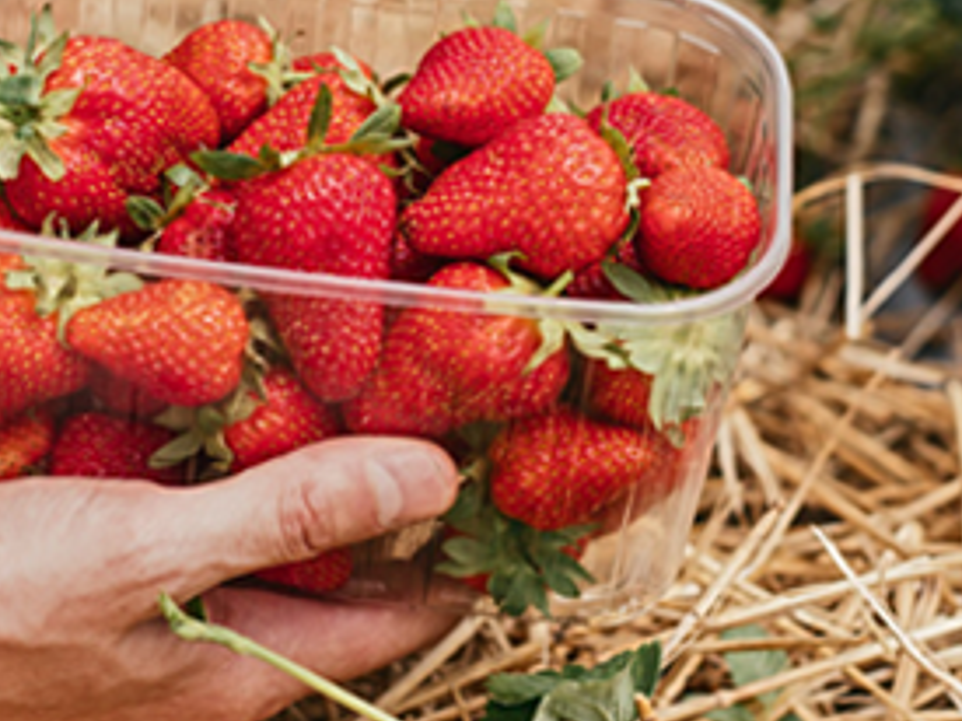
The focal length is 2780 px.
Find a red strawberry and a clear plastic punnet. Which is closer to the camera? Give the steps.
Red strawberry: pixel (327, 246), depth: about 52.7 cm
Clear plastic punnet: pixel (390, 43), depth: about 63.3 cm
Depths: 52.7 < 63.3
Answer: red strawberry
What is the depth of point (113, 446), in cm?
54.8
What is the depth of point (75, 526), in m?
0.535
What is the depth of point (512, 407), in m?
0.529
